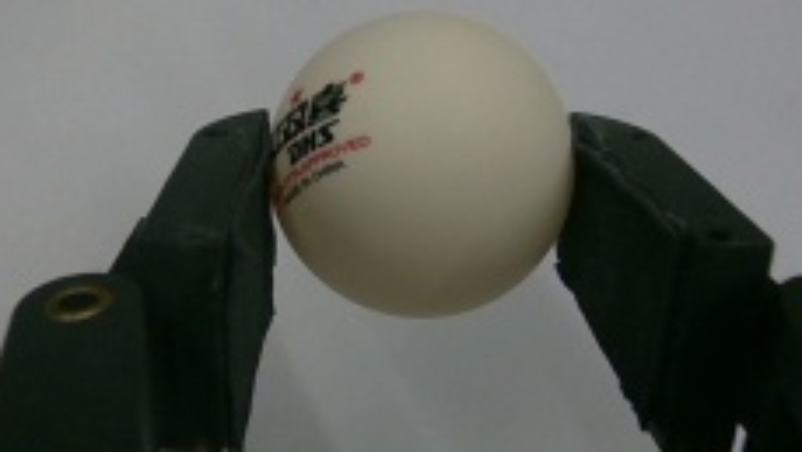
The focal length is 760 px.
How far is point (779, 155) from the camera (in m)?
0.208
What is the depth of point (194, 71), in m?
0.194
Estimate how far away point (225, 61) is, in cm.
19.7
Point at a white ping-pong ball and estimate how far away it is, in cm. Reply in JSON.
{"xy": [422, 187], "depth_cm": 7.1}
